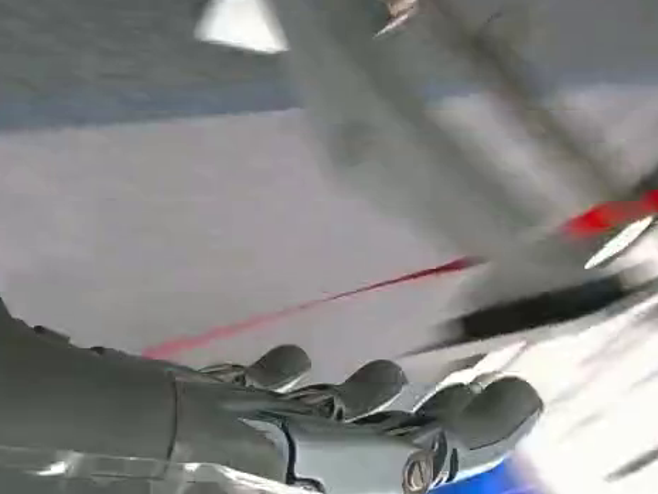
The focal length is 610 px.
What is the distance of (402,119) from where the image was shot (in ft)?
3.462

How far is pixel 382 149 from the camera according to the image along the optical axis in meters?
1.075

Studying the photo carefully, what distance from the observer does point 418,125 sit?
1051mm

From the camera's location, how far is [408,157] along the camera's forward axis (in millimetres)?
1039

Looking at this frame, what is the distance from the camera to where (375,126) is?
1081mm
